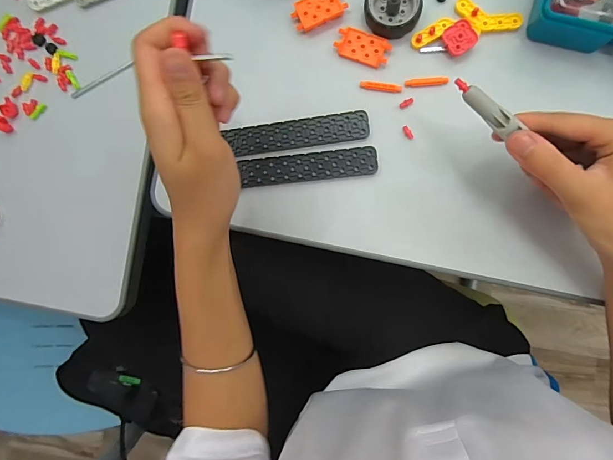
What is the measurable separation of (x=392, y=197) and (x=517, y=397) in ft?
0.591

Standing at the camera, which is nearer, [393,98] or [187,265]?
[187,265]

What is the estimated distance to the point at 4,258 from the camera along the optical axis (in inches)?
15.32

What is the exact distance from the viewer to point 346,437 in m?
0.285

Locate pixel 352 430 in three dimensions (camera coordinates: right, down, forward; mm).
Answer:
(37, 155, 290)

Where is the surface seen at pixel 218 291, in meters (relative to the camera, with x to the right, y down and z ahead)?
(-0.066, 0.047, 0.293)

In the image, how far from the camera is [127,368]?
587 mm

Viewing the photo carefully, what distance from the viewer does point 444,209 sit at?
0.318m

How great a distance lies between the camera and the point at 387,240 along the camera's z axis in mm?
323

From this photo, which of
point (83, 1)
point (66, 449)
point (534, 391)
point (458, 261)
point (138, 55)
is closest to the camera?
point (138, 55)

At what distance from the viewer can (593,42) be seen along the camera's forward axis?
0.916ft

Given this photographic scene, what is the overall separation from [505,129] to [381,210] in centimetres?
12.2

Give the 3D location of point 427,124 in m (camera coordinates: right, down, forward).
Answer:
(0.108, -0.093, 0.316)

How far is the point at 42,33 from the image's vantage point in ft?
1.227

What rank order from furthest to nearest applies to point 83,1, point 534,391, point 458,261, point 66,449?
point 66,449 > point 83,1 > point 458,261 > point 534,391

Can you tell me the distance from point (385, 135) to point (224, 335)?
22.0 cm

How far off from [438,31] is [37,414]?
0.974 metres

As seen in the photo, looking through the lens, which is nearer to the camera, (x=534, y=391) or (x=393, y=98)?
(x=534, y=391)

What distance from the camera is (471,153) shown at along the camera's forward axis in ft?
1.015

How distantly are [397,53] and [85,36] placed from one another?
0.979ft

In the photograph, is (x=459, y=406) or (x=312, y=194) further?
(x=312, y=194)

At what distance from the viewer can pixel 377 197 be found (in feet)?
1.065

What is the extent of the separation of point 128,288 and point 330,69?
0.917ft
